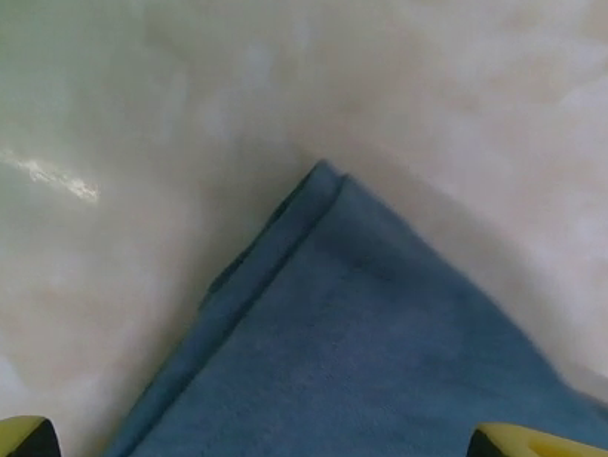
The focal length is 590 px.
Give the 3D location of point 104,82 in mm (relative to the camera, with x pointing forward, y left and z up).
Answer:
(123, 43, 31)

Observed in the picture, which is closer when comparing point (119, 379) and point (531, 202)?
point (119, 379)

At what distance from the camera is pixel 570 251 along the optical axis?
15.6cm

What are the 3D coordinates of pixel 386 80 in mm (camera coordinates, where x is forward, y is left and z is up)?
(138, -19, 34)

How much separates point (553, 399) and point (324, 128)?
93 mm

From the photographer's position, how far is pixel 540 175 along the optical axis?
0.151 metres

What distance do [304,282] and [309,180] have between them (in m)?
0.024

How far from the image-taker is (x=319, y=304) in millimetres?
137

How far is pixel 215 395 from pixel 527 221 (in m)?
0.088

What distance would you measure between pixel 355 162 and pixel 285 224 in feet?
0.073

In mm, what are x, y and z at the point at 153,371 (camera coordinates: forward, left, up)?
(133, 35, -33)

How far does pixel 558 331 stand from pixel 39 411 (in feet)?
0.431

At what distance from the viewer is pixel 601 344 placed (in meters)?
0.162

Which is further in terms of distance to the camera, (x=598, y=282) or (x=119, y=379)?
(x=598, y=282)

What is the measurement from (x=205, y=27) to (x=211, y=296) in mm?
60

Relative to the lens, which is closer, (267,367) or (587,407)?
(267,367)

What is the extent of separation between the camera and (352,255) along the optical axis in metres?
0.138

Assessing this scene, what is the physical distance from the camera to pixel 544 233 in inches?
6.04

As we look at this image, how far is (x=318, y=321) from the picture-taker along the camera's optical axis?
0.449ft

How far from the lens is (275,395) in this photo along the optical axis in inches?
5.39

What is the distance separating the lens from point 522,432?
0.088 meters
